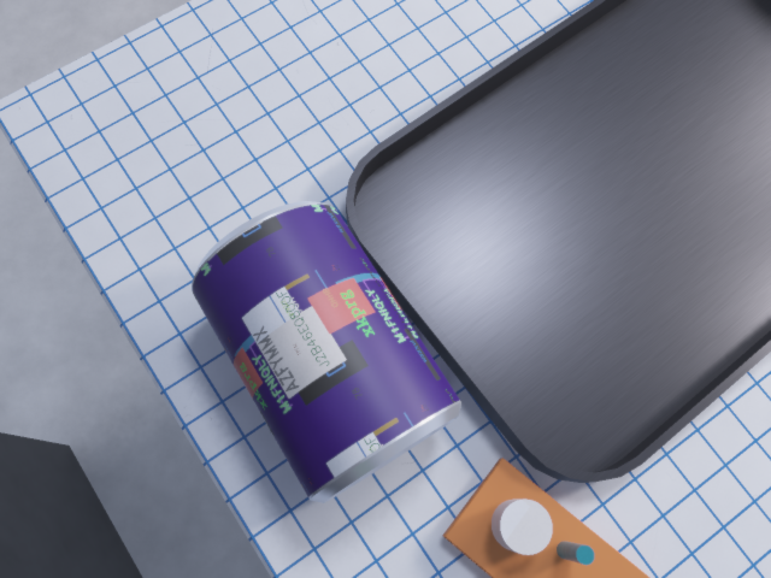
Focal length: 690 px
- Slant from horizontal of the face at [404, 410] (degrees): 17°
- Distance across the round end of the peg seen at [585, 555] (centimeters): 0.8cm
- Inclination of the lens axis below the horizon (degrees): 73°
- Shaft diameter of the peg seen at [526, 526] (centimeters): 2.2cm
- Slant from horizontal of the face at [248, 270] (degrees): 19°
